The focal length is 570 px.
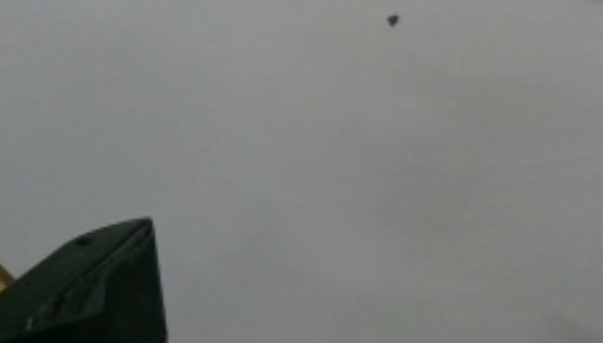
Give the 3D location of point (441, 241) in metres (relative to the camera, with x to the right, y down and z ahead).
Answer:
(0.035, 0.017, 0.139)

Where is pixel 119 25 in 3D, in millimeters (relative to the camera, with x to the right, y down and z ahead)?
(-63, -51, 217)

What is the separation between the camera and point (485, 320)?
12.5 centimetres

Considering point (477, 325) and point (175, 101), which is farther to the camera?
point (175, 101)

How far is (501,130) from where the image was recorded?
5.95 inches

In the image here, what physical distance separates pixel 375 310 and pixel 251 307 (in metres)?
0.031

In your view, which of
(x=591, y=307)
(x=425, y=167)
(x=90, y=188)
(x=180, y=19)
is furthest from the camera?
(x=180, y=19)

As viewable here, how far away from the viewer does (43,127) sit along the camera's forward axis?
0.647 ft

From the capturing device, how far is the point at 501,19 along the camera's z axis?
6.80 inches

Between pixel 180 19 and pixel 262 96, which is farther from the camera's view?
pixel 180 19

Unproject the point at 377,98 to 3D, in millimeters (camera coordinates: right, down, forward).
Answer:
(23, -21, 168)

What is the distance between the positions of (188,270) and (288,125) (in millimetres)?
50

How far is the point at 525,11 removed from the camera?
0.565 ft

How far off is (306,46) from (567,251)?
0.337ft

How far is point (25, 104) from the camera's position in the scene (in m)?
0.206

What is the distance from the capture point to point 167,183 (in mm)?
170

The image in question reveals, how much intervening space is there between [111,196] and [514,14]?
0.132 m

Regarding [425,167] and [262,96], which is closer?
[425,167]

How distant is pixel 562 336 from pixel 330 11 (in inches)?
4.93

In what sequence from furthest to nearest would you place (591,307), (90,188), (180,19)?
1. (180,19)
2. (90,188)
3. (591,307)

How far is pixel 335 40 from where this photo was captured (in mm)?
185

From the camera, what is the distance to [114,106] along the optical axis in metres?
0.194

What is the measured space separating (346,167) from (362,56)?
1.60 inches
